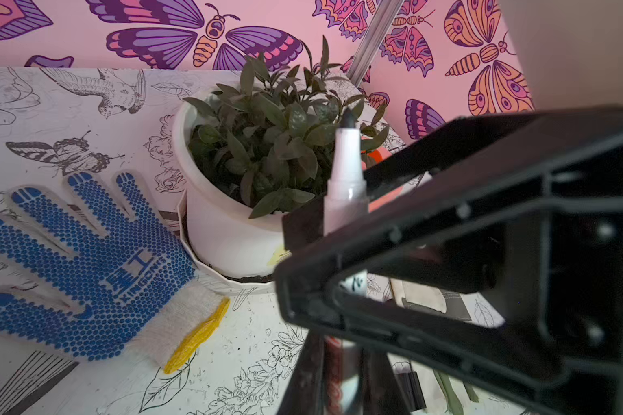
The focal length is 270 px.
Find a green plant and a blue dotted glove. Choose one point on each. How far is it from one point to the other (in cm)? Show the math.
Green plant: pixel (264, 142), depth ≈ 21.6 cm
Blue dotted glove: pixel (112, 259), depth ≈ 26.2 cm
Offset across the image ≈ 18.6 cm
Depth offset = 26.2 - 21.6 = 4.6 cm
Distance = sqrt(offset across the image^2 + depth offset^2) = sqrt(18.6^2 + 4.6^2) = 19.2 cm
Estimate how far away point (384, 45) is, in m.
0.705
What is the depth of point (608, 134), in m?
0.049
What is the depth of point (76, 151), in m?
0.309
